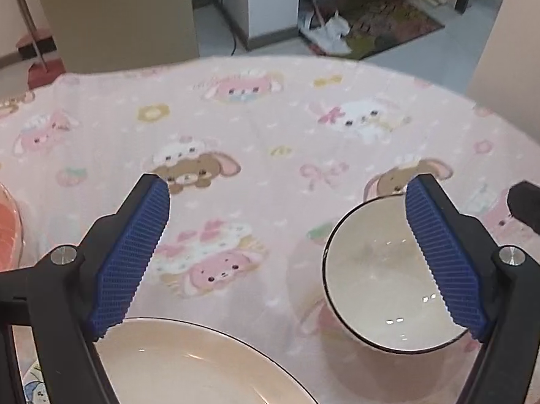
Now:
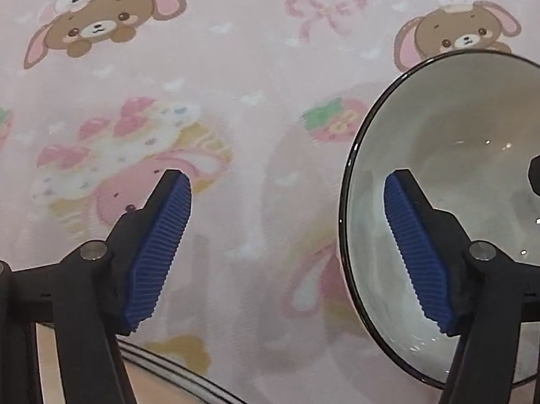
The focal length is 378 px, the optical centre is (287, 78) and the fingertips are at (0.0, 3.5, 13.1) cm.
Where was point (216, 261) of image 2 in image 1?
[260, 307]
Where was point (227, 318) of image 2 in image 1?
[265, 338]
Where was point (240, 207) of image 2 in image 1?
[274, 279]
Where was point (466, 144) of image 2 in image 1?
[397, 243]
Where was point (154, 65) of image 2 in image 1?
[223, 202]
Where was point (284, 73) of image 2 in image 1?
[299, 209]
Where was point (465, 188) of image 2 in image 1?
[401, 269]
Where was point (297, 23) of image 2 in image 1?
[306, 181]
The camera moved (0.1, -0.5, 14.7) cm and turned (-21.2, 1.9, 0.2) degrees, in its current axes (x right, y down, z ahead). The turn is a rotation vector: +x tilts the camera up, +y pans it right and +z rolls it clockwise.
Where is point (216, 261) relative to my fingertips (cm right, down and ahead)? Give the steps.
Same point in image 1: (260, 307)
Lens distortion: too large to triangulate
Depth ≈ 14.1 cm
Right of the camera ≈ -3.0 cm
Down from the camera ≈ 7.6 cm
From the fingertips = (right, down, depth) - fingertips = (-3.0, 7.6, 14.1) - (0.0, 3.5, 13.1) = (-3.0, 4.1, 1.0) cm
Between the fingers? no
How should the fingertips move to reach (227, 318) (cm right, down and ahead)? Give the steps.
Same point in image 1: (265, 338)
Lens distortion: too large to triangulate
Depth ≈ 12.9 cm
Right of the camera ≈ -2.5 cm
Down from the camera ≈ 9.7 cm
From the fingertips = (right, down, depth) - fingertips = (-2.5, 9.7, 12.9) - (0.0, 3.5, 13.1) = (-2.5, 6.2, -0.2) cm
Between the fingers? no
